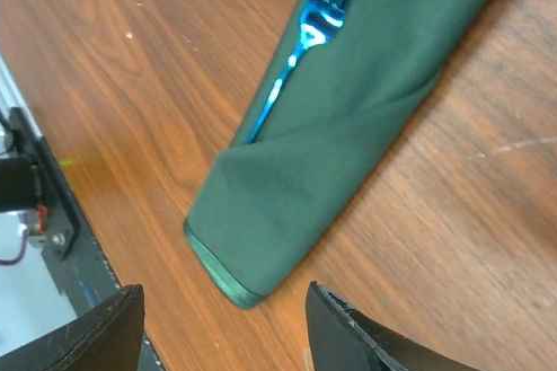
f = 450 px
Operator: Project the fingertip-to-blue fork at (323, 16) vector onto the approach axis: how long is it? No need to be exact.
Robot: 6 inches
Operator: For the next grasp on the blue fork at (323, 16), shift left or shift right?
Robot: right
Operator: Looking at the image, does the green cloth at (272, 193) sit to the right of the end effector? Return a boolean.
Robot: true
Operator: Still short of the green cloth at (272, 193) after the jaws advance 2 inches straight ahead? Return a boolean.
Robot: true
